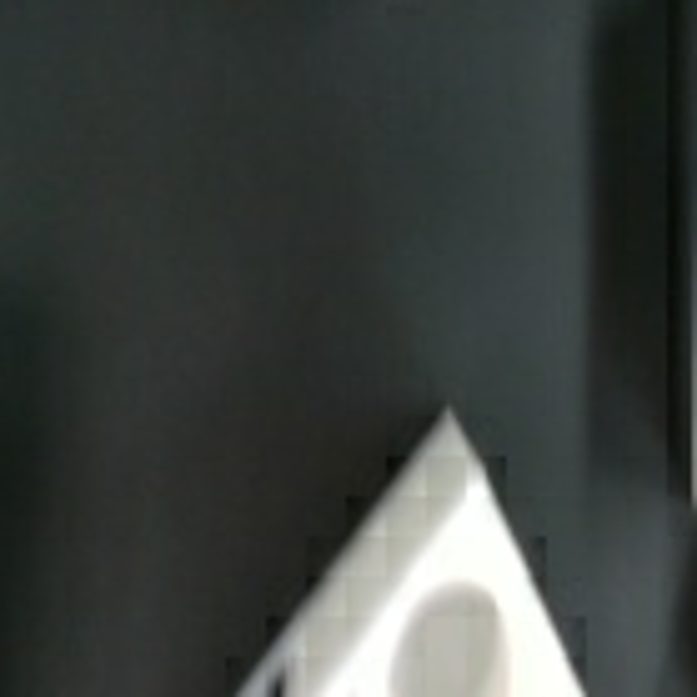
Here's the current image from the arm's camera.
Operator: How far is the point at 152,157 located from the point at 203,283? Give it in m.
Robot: 0.015
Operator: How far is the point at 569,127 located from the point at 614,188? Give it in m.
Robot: 0.011
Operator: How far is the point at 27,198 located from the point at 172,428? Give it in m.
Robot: 0.034
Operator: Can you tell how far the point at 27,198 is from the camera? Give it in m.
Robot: 0.146
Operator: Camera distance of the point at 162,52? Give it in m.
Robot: 0.145
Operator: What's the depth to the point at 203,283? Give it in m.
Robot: 0.147
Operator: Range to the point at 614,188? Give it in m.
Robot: 0.148
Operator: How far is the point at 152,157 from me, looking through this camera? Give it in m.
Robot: 0.146
